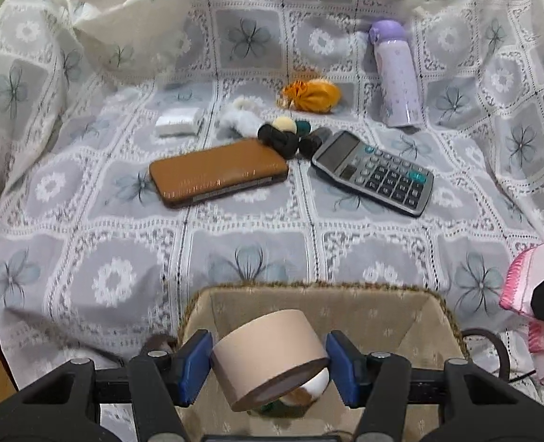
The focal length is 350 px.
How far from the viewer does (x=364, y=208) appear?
1.252ft

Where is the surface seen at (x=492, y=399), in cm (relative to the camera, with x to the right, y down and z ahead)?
(5.9, 4.6, 7.2)

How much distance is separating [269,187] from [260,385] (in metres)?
0.300

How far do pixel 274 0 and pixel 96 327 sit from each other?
0.533m

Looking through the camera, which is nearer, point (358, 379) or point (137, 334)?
point (358, 379)

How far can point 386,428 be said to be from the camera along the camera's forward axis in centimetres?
6.0

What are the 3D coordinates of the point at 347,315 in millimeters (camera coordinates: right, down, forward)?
(68, 84, 306)

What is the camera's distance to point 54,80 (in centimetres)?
40.8

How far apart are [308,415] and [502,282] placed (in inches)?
9.73

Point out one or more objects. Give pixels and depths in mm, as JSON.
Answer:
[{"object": "grey calculator", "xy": [372, 173], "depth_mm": 420}, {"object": "lilac bottle", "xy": [394, 73], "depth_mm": 518}, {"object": "basket", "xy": [434, 306], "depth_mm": 296}, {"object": "small white packet", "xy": [177, 121], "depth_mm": 463}, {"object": "orange pouch", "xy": [313, 95], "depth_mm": 535}, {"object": "brown case", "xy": [218, 173], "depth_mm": 383}]

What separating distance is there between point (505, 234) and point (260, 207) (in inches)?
11.58

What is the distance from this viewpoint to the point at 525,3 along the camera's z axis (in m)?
0.467

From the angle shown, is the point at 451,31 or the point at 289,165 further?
the point at 451,31

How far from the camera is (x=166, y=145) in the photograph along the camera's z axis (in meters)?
0.454

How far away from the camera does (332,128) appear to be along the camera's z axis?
1.731 feet

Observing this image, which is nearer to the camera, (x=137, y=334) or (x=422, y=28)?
(x=137, y=334)

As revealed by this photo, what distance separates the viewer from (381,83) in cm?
54.5

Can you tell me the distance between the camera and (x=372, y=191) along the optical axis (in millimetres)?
391
